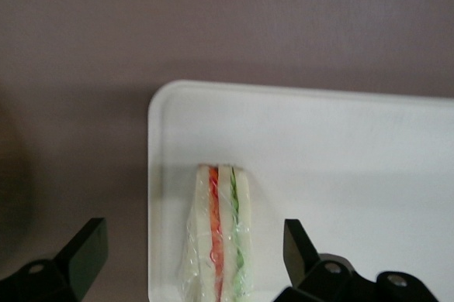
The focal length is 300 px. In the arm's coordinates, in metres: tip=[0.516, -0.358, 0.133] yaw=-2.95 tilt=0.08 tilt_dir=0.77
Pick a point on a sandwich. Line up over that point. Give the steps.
Sandwich: pixel (220, 235)
Where the gripper would land: (216, 152)
Offset right in the picture ≈ 0.006 m
Offset up in the picture ≈ -0.059 m
Picture right, in the arm's axes = (cos(yaw), sin(yaw)) = (cos(-2.95), sin(-2.95)) = (-0.982, -0.190)
Picture up, in the arm's axes = (-sin(yaw), cos(yaw)) = (0.190, -0.982)
Move = offset right × picture right + offset up × picture up = 0.006 × (-0.982, -0.190) + (-0.059) × (0.190, -0.982) = (-0.017, 0.057) m
Target = tip + move = (0.516, -0.358) + (-0.017, 0.057) = (0.499, -0.301) m
Length of the move = √((-0.017)² + 0.057²) = 0.059 m
Lined up already (within 0.02 m)? 0.059 ≥ 0.02, so no
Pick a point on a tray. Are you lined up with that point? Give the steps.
Tray: pixel (357, 161)
Where the gripper would land: (216, 152)
Offset right in the picture ≈ 0.134 m
Offset up in the picture ≈ -0.009 m
Picture right, in the arm's axes = (cos(yaw), sin(yaw)) = (cos(-2.95), sin(-2.95)) = (-0.982, -0.190)
Picture up, in the arm's axes = (-sin(yaw), cos(yaw)) = (0.190, -0.982)
Move = offset right × picture right + offset up × picture up = 0.134 × (-0.982, -0.190) + (-0.009) × (0.190, -0.982) = (-0.133, -0.017) m
Target = tip + move = (0.516, -0.358) + (-0.133, -0.017) = (0.383, -0.375) m
Length of the move = √((-0.133)² + (-0.017)²) = 0.134 m
Lined up (within 0.02 m)? 0.134 ≥ 0.02, so no
